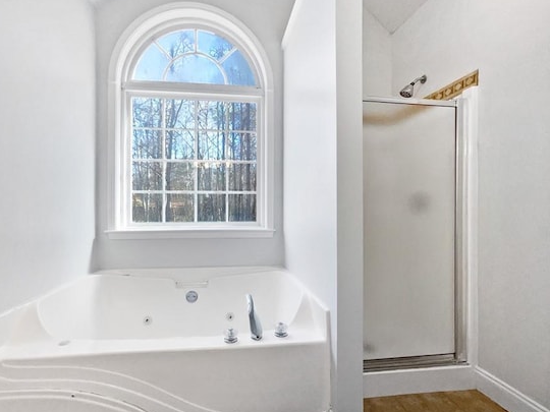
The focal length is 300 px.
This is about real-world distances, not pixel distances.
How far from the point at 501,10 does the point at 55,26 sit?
238 cm

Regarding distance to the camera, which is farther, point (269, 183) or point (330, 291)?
point (269, 183)

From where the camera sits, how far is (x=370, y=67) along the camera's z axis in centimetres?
265

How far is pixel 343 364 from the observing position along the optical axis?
1.26m

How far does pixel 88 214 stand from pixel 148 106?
971 mm

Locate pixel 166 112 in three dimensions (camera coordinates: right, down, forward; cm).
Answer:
(-88, -75, 236)

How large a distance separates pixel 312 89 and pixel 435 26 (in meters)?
1.23

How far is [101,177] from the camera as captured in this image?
2.11 metres

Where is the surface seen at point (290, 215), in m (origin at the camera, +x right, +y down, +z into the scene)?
(0.10, 0.06, 2.10)

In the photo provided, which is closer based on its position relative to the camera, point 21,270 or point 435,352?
point 21,270

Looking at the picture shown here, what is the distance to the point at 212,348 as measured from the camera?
122cm

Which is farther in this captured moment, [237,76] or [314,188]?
[237,76]

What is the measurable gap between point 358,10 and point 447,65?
42.7 inches

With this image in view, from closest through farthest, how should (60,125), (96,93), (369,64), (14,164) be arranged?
(14,164) → (60,125) → (96,93) → (369,64)

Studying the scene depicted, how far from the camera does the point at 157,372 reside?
1178 mm

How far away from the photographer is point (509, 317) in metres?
1.57

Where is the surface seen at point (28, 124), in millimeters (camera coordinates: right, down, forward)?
(-1173, -386, 1344)

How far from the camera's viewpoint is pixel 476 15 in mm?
1810

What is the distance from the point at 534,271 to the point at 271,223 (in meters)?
1.51

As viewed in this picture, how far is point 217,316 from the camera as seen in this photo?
6.77 feet

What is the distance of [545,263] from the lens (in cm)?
141

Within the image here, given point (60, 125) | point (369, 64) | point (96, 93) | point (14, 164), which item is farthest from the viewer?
point (369, 64)

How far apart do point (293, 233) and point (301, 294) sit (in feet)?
1.60
